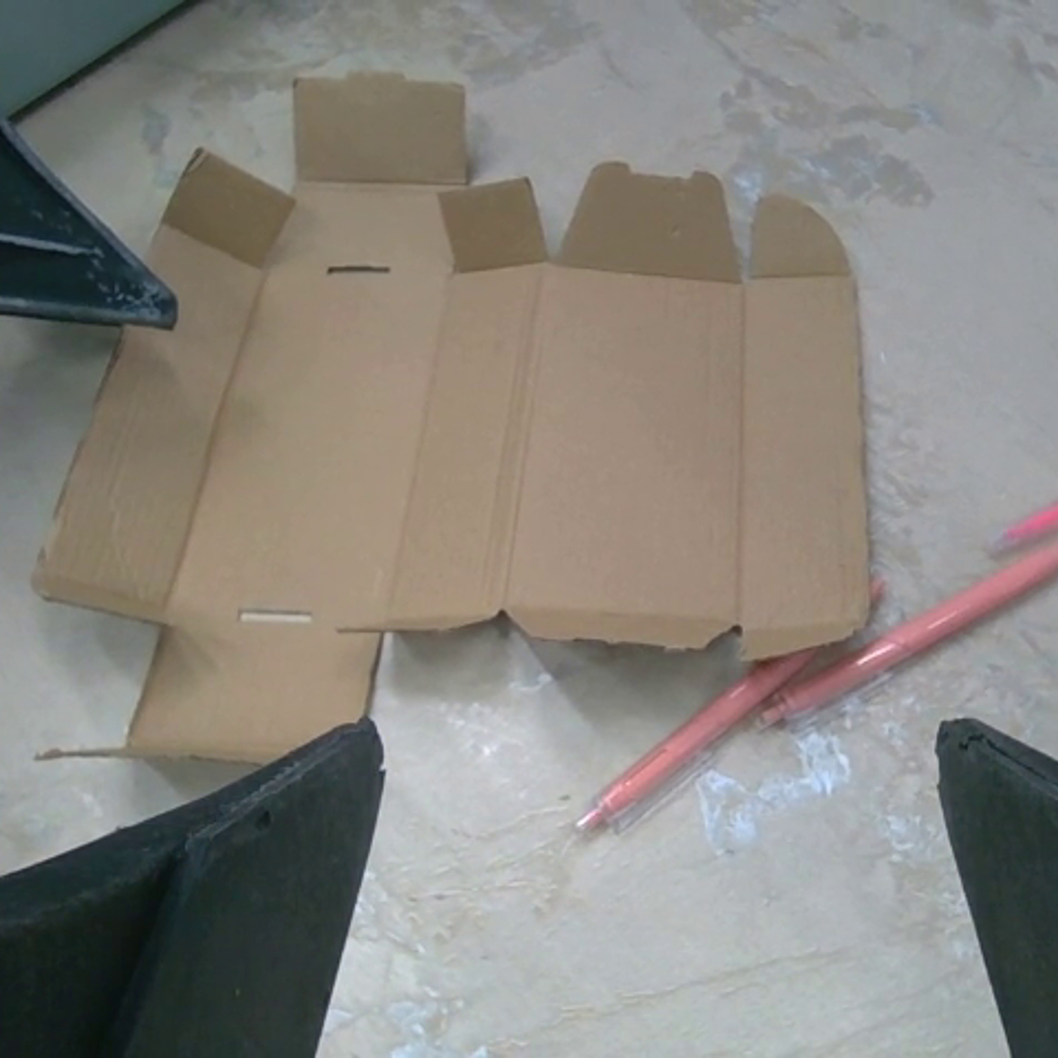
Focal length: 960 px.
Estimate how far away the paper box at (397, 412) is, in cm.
39.7
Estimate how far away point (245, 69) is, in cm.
52.4
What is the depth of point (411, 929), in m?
0.33
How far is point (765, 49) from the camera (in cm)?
51.8
